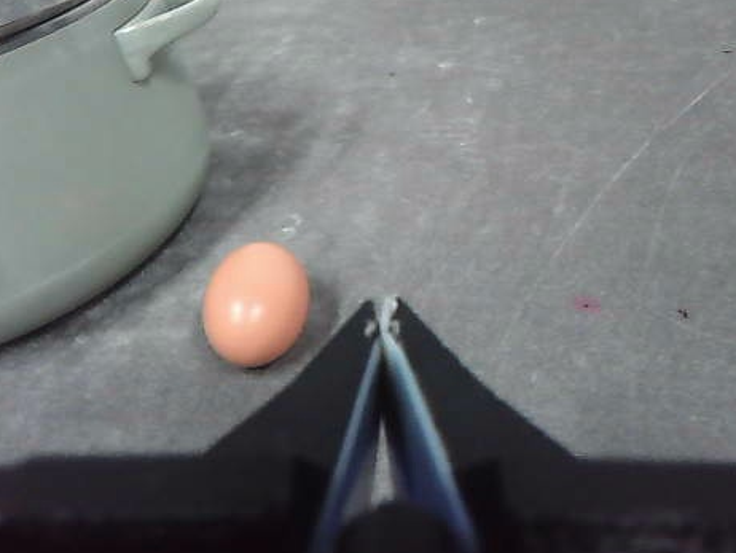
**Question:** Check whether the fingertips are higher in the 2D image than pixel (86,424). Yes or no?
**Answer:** Yes

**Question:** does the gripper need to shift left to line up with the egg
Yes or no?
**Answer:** Yes

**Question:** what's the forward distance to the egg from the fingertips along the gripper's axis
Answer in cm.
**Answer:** 13.0 cm

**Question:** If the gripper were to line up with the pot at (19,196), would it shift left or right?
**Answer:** Left

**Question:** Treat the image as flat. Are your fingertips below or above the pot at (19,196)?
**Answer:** Below

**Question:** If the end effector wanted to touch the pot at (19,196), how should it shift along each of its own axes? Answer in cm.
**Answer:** Left: 14.6 cm, down: 4.0 cm and forward: 15.4 cm

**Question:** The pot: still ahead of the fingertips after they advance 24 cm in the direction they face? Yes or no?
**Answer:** No

